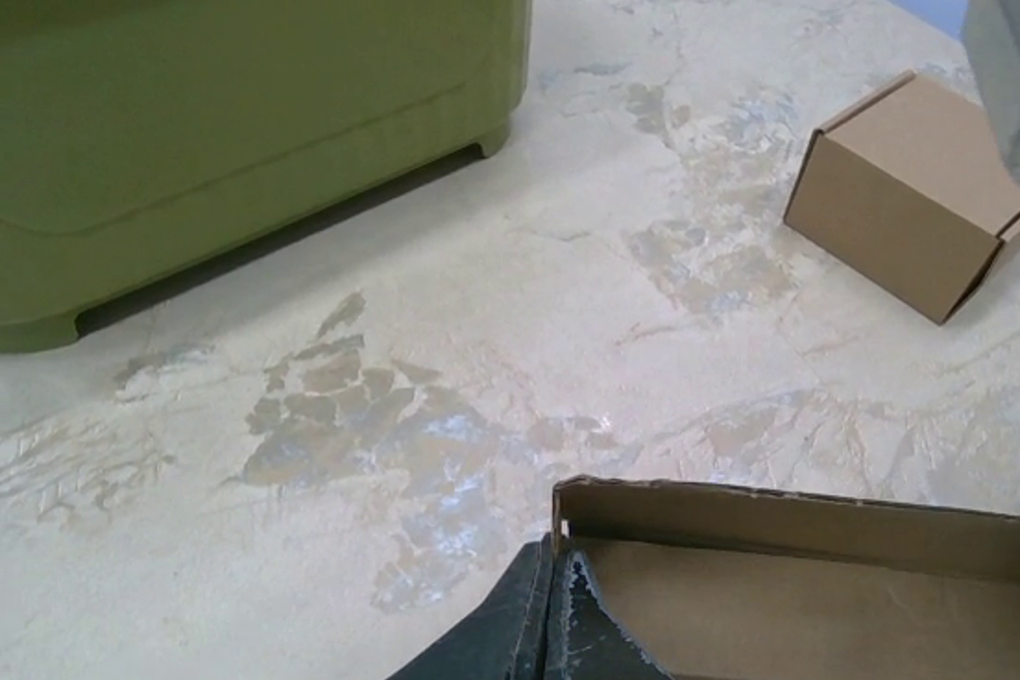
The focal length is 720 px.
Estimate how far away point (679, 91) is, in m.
0.50
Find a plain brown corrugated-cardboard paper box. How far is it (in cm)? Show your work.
Position in the image: (906, 191)
Edge pixels: (837, 117), (987, 275)
Size in pixels = √((987 - 837)² + (275 - 117)²) = 218 px
Physical size ≈ 11.7 cm
Distance = focal length · physical size / size in pixels = 720 · 11.7 / 218 = 38.6 cm
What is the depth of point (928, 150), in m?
0.38
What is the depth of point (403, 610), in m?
0.28
